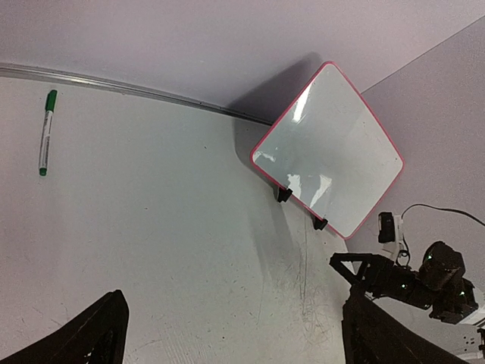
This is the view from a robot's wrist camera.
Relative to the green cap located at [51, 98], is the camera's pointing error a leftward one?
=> no
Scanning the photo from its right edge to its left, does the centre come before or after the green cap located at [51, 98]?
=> before
